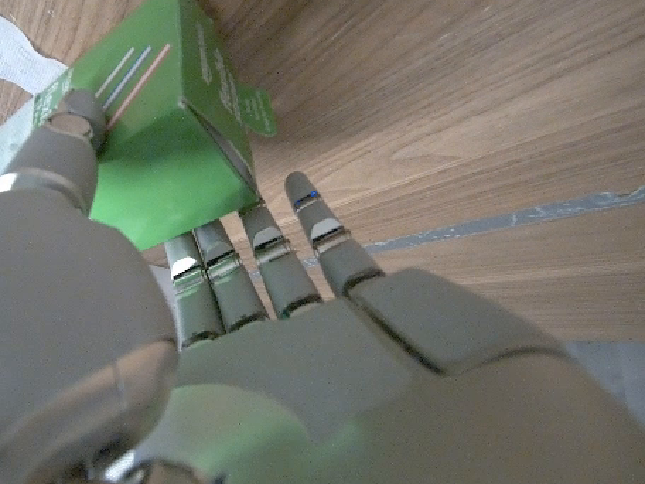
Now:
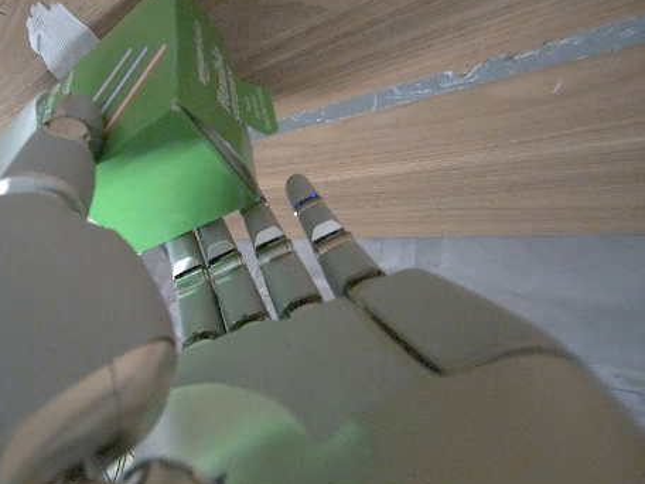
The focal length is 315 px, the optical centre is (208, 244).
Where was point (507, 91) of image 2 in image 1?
out of view
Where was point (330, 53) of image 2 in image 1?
[463, 186]
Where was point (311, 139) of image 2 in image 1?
[438, 251]
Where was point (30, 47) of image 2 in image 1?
hidden
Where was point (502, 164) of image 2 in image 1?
out of view
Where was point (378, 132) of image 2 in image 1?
[519, 243]
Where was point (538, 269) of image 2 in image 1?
out of view
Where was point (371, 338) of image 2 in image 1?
on the gripper
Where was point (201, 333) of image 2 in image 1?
on the gripper
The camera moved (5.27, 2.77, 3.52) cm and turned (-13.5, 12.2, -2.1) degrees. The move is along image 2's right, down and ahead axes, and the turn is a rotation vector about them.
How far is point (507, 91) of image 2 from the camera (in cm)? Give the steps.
Same point in image 1: out of view, so can't triangulate
Depth ≈ 20.1 cm
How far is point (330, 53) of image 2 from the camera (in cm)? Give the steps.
Same point in image 1: (463, 186)
Lens distortion: small, but non-square pixels can throw off triangulation
Depth ≈ 20.4 cm
